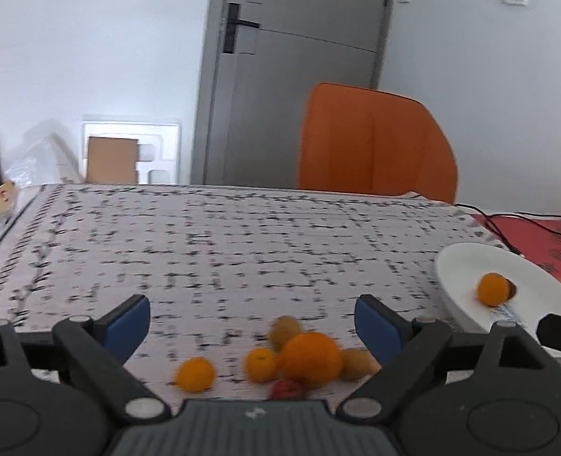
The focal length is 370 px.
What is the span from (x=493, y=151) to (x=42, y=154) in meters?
1.74

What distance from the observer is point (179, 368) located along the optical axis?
0.738 feet

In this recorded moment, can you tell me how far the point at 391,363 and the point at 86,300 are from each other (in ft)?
0.90

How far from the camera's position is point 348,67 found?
1687mm

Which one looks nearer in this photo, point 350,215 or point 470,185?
point 350,215

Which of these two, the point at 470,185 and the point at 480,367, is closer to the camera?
the point at 480,367

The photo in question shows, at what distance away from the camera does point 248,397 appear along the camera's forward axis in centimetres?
23.2

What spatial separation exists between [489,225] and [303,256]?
0.42 metres

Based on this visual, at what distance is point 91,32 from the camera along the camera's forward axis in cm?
130.3

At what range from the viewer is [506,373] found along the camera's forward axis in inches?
2.56

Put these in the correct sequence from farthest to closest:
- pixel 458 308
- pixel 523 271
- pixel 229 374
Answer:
pixel 523 271, pixel 458 308, pixel 229 374

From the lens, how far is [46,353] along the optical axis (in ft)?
0.26

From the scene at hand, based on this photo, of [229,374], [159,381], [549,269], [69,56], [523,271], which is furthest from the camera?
[69,56]

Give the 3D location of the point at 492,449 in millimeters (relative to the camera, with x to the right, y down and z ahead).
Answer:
(36, 37, 46)

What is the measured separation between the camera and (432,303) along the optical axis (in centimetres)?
36.1

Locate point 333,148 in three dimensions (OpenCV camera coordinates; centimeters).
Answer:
(11.5, -16.9, 78.0)

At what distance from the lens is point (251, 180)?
1.83 meters

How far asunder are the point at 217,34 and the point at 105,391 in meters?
1.67

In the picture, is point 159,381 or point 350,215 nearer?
point 159,381

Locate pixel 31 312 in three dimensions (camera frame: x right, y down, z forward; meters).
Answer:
(-0.197, 0.070, 0.243)

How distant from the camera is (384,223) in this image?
50.8 centimetres

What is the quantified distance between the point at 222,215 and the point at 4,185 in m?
1.47

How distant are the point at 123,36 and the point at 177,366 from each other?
1573 millimetres
